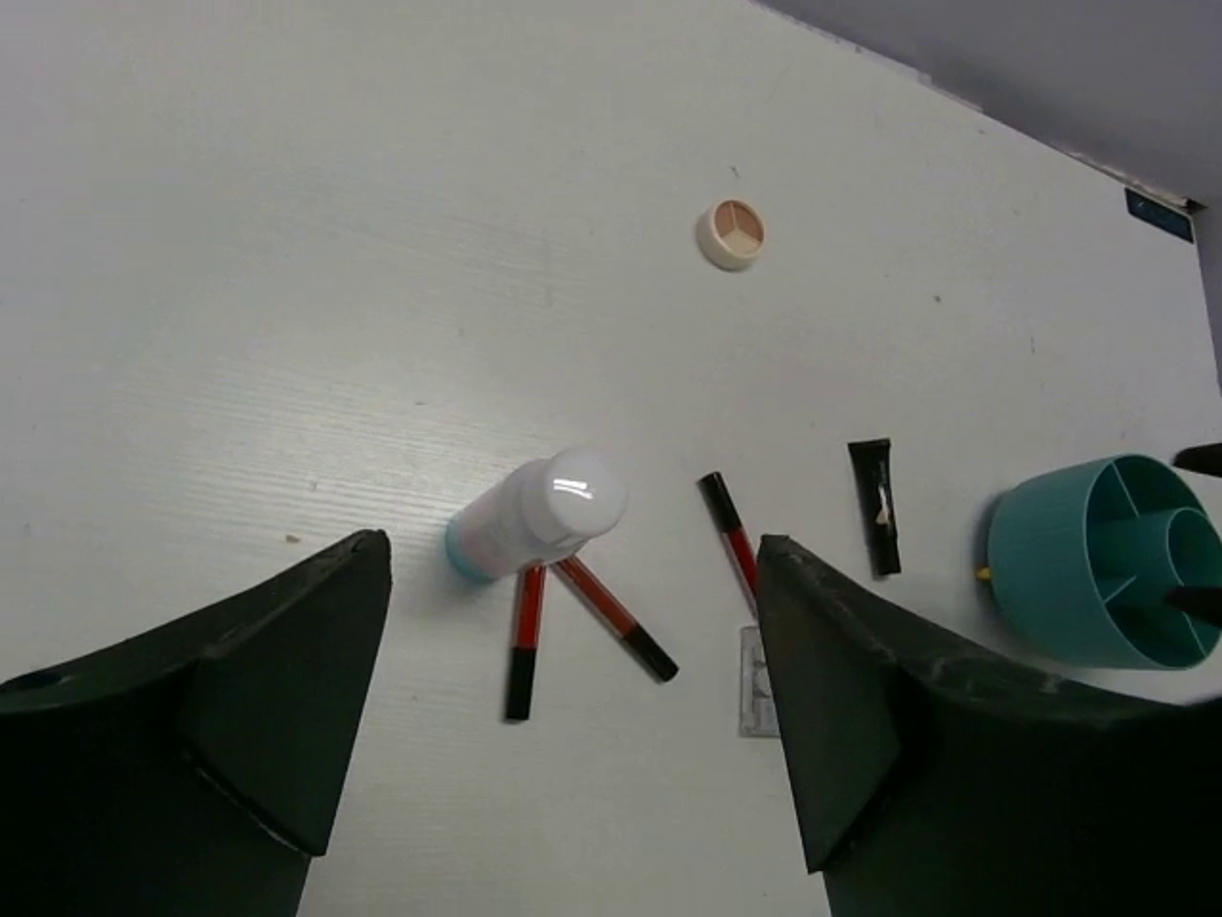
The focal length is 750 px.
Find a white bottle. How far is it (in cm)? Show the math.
Position in the image: (562, 501)
Edges: (509, 476), (561, 558)
Size in pixels = √((561 - 509)² + (558 - 476)²) = 97 px
Real size ≈ 4.0 cm
Depth = focal length × real size / size in pixels = 750 × 4.0 / 97 = 30.9 cm
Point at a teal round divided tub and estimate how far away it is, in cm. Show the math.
Position in the image: (1093, 539)
Edges: (1104, 459), (1104, 665)
Size in pixels = 665 - 459 = 206 px
Real size ≈ 13.8 cm
Depth = focal length × real size / size in pixels = 750 × 13.8 / 206 = 50.2 cm
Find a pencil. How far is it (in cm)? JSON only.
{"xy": [634, 639], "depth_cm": 43.8}
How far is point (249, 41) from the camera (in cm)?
43.8
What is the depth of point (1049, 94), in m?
0.721
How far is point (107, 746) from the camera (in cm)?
6.5
